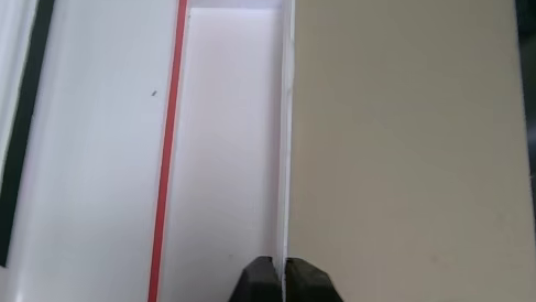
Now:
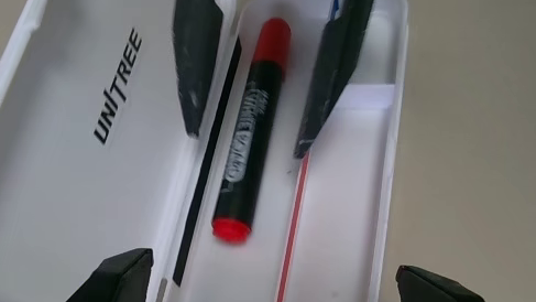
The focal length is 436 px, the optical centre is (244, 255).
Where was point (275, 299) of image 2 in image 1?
[150, 271]
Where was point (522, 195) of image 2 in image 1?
[450, 108]
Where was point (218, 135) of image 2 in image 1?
[48, 45]
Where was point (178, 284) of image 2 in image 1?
[3, 265]
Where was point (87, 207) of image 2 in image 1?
out of view
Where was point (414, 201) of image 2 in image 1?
[323, 123]
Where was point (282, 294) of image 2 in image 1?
[159, 264]
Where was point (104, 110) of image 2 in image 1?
out of view
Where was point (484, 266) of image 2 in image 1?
[416, 200]
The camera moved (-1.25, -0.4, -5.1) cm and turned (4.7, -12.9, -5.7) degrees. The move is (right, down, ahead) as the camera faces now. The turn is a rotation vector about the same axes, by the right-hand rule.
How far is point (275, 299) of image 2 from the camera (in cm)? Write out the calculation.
Same point in image 1: (150, 271)
Lens distortion: small
Corrected for the turn = (150, 271) rotated by (-4.7, 12.9, 5.7) degrees = (246, 302)
Shift in x = 246 - 275 = -29 px
Pixels from centre = 246 - 244 = 2 px
Depth = (focal length * move right - pixels from centre * move ahead) / shift = (436 * (-1.25) - 2 * (-5.1)) / (-29) = (-545 - (-10.2)) / (-29) = -534.8 / (-29) = 18.4 cm
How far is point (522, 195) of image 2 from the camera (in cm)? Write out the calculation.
Same point in image 1: (450, 108)
Lens distortion: small
Corrected for the turn = (450, 108) rotated by (-4.7, 12.9, 5.7) degrees = (594, 157)
Shift in x = 594 - 522 = 72 px
Pixels from centre = 594 - 244 = 350 px
Depth = (focal length * move right - pixels from centre * move ahead) / shift = (436 * (-1.25) - 350 * (-5.1)) / 72 = (-545 - (-1785)) / 72 = 1240 / 72 = 17.2 cm
